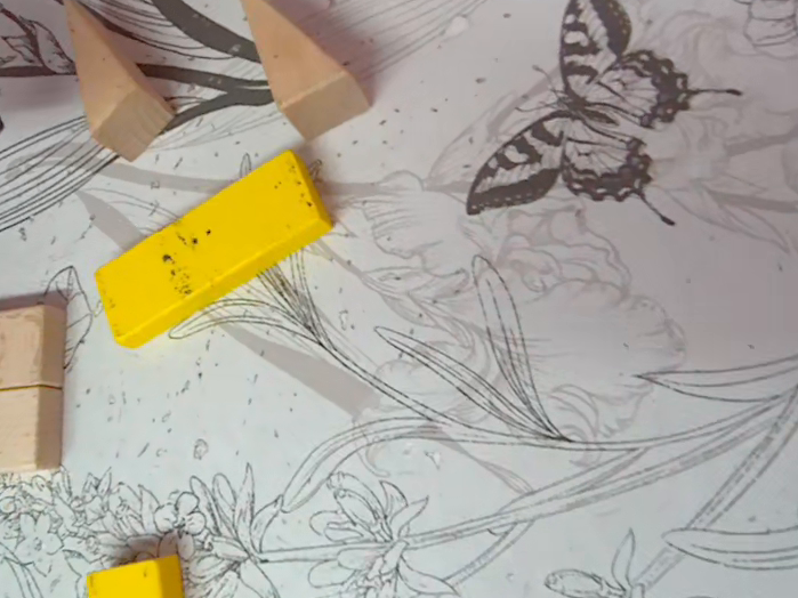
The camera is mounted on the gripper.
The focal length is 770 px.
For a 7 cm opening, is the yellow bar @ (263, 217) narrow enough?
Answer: yep
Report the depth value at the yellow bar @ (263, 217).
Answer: 28.0 cm
